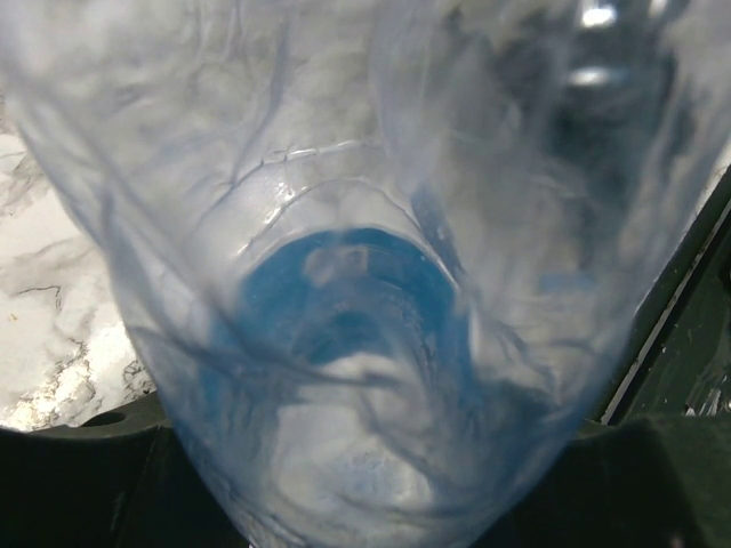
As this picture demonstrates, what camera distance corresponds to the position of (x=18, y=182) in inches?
7.59

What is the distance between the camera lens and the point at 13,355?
183mm

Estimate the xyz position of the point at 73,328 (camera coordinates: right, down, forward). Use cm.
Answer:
(-12.8, 2.1, 19.2)

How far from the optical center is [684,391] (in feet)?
1.107

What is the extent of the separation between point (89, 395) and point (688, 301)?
0.414 metres

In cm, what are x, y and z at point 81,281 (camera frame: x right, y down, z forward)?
(-12.7, 0.1, 19.6)

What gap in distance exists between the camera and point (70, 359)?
19.0cm

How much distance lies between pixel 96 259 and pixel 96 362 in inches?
1.80

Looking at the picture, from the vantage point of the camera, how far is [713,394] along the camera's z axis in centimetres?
34.5

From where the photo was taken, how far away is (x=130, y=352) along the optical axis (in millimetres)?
199

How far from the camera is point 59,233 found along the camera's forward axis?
0.196m

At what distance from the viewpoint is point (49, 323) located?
0.189 meters

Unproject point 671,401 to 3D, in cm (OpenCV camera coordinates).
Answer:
(22.6, 9.1, 33.1)

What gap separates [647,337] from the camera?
0.338 m

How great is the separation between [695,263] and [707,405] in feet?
0.380
